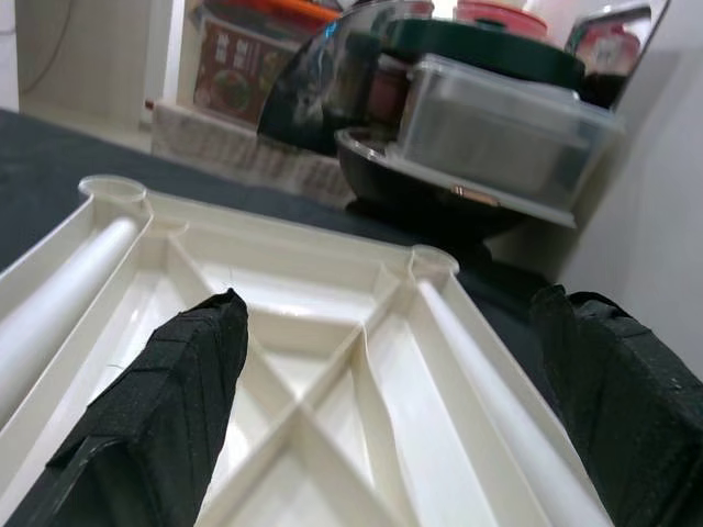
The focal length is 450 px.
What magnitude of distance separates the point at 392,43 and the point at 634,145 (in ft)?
1.22

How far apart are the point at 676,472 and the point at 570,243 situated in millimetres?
620

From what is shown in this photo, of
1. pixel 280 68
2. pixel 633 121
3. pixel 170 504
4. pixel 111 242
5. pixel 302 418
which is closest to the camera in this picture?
pixel 170 504

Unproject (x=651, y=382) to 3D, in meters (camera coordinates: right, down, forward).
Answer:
(0.045, 0.019, 0.068)

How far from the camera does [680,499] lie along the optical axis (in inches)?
2.52

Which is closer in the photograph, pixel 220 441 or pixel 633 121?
pixel 220 441

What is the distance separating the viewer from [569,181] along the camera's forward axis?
60.6 centimetres

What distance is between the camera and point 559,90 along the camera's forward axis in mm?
603

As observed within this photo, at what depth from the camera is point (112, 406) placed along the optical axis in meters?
0.06

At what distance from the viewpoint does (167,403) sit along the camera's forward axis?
0.07m

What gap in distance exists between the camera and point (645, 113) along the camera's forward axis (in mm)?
552

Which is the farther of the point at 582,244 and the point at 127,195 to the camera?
the point at 582,244

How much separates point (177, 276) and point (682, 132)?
0.53m

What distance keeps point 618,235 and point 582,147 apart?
0.421 ft

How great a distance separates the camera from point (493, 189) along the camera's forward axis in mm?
616

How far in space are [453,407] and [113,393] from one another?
0.874ft

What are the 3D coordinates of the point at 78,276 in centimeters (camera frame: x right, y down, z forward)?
(-17.4, 1.2, 28.4)

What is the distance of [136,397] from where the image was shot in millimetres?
64

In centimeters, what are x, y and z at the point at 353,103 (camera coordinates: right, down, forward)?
(0.0, -33.9, 98.9)

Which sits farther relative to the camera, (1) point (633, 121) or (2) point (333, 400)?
(1) point (633, 121)

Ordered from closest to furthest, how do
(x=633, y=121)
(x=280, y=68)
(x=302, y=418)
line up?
(x=302, y=418)
(x=633, y=121)
(x=280, y=68)

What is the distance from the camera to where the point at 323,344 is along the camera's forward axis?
302 mm
